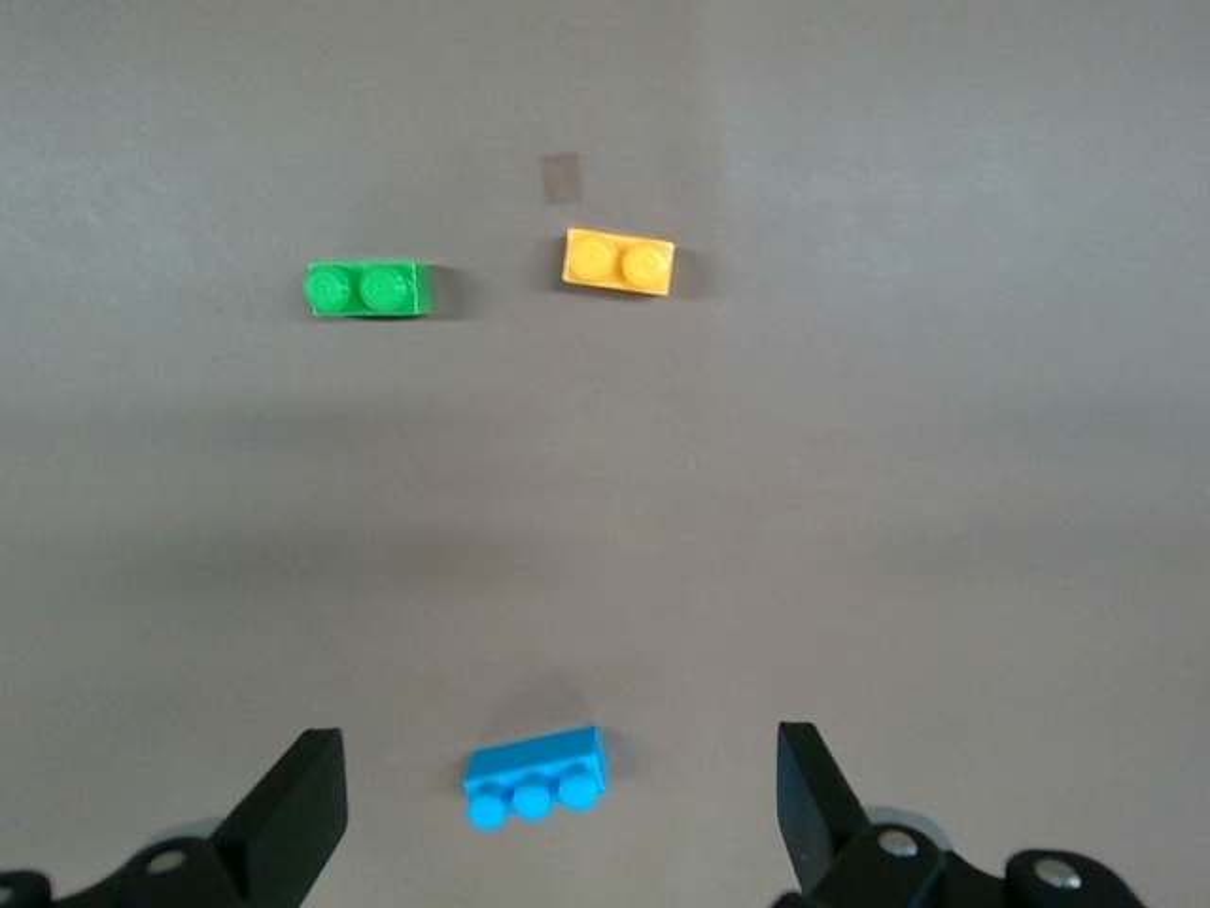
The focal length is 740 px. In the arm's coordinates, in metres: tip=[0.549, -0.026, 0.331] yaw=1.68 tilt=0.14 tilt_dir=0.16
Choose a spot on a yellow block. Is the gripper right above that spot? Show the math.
Yellow block: at (602, 260)
Where the gripper would land: (591, 442)
Gap right in the image ≈ 0.009 m
Gap up in the image ≈ 0.117 m
Image right, in the arm's axes = (cos(yaw), sin(yaw)) = (cos(1.68), sin(1.68)) = (-0.109, 0.994)
Image up, in the arm's axes = (-sin(yaw), cos(yaw)) = (-0.994, -0.109)
Move = gap right × image right + gap up × image up = 0.009 × (-0.109, 0.994) + 0.117 × (-0.994, -0.109) = (-0.117, -0.004) m
New position = tip + move = (0.549, -0.026) + (-0.117, -0.004) = (0.432, -0.030) m
Length of the move = √((-0.117)² + (-0.004)²) = 0.117 m
Lined up (within 0.02 m)? 0.117 ≥ 0.02, so no
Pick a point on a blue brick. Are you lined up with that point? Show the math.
Blue brick: at (526, 776)
Where the gripper would land: (591, 442)
Gap right in the image ≈ -0.050 m
Gap up in the image ≈ -0.226 m
Image right, in the arm's axes = (cos(yaw), sin(yaw)) = (cos(1.68), sin(1.68)) = (-0.109, 0.994)
Image up, in the arm's axes = (-sin(yaw), cos(yaw)) = (-0.994, -0.109)
Move = gap right × image right + gap up × image up = -0.050 × (-0.109, 0.994) + (-0.226) × (-0.994, -0.109) = (0.230, -0.025) m
New position = tip + move = (0.549, -0.026) + (0.230, -0.025) = (0.779, -0.051) m
Length of the move = √(0.230² + (-0.025)²) = 0.231 m
Lined up (within 0.02 m)? 0.231 ≥ 0.02, so no
